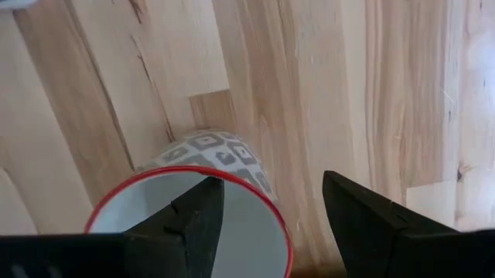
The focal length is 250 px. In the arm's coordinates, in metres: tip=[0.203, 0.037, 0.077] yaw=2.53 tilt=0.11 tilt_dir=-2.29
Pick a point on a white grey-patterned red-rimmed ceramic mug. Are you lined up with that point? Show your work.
White grey-patterned red-rimmed ceramic mug: pixel (210, 154)
Going straight down, the gripper lands at: (264, 134)
Error right in the picture ≈ -0.029 m
Error up in the picture ≈ 0.009 m, ignoring height (the point only appears below the landing spot because of the viewpoint)
Picture right, in the arm's axes = (cos(yaw), sin(yaw)) = (cos(2.53), sin(2.53)) = (-0.819, 0.574)
Picture up, in the arm's axes = (-sin(yaw), cos(yaw)) = (-0.574, -0.819)
Move = error right × picture right + error up × picture up = -0.029 × (-0.819, 0.574) + 0.009 × (-0.574, -0.819) = (0.019, -0.024) m
Goal = tip + move = (0.203, 0.037) + (0.019, -0.024) = (0.222, 0.013) m
Length of the move = √(0.019² + (-0.024)²) = 0.031 m
Lined up (within 0.02 m)? 0.031 ≥ 0.02, so no
